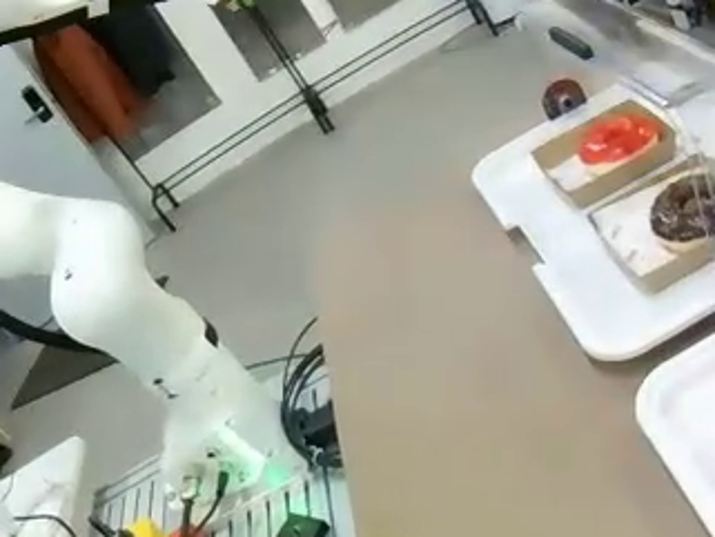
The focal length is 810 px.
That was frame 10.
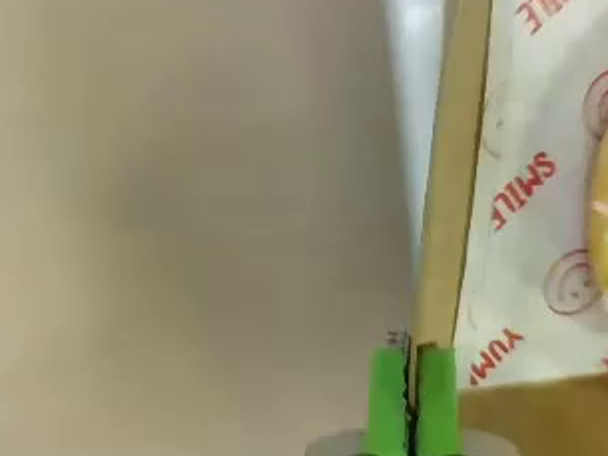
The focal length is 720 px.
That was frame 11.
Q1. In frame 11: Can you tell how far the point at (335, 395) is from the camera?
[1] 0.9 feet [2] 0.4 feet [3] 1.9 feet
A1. [1] 0.9 feet

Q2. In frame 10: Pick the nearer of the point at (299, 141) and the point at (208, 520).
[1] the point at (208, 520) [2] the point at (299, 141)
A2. [1] the point at (208, 520)

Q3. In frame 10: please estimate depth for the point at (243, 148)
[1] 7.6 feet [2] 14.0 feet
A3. [2] 14.0 feet

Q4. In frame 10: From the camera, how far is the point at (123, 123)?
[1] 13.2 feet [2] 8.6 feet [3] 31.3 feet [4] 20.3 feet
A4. [1] 13.2 feet

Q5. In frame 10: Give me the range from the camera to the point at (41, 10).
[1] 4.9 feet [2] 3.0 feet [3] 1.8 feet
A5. [2] 3.0 feet

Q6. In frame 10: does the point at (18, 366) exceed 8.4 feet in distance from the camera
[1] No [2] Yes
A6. [2] Yes

